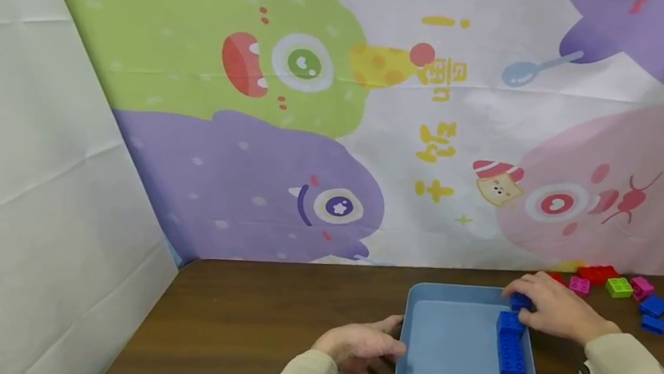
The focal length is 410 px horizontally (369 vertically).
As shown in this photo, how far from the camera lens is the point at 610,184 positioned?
0.526 metres

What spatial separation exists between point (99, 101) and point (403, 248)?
496 mm

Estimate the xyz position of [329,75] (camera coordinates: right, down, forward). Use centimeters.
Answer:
(-0.1, -15.6, 53.2)

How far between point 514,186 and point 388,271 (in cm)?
32.2

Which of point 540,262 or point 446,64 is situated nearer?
point 446,64

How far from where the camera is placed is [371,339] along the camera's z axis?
1.673 ft

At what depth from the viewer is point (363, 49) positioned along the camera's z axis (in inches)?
19.12

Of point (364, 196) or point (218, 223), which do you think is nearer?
point (364, 196)

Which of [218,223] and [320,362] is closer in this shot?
[320,362]

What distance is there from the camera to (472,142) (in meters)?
0.537

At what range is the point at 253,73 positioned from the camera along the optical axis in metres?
0.557

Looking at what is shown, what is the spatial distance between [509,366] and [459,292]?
5.89 inches

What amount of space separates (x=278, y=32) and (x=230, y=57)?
72 millimetres

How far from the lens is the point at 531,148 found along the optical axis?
51.3 cm

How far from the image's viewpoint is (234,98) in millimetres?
589

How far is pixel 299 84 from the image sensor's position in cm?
55.2

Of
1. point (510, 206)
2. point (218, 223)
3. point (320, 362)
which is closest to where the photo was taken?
point (320, 362)

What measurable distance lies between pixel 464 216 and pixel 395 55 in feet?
0.964

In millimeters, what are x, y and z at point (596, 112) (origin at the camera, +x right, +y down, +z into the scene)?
(322, -103, 456)

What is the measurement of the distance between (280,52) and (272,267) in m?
0.447

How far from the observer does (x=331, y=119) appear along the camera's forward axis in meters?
0.571

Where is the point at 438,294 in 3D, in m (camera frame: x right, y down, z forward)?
(0.173, 0.196, 0.648)

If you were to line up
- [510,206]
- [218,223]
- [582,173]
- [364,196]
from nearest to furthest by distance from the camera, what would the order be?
1. [582,173]
2. [510,206]
3. [364,196]
4. [218,223]
